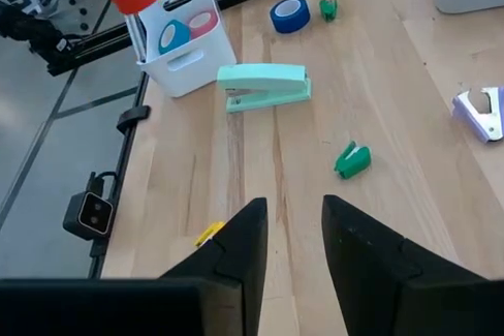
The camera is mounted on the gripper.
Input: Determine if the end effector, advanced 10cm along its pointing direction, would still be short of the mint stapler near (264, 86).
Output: yes
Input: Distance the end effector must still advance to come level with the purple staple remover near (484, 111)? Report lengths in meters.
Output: around 0.219m
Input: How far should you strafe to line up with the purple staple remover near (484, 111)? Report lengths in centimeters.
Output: 20.5cm right
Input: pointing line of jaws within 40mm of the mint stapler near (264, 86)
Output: yes
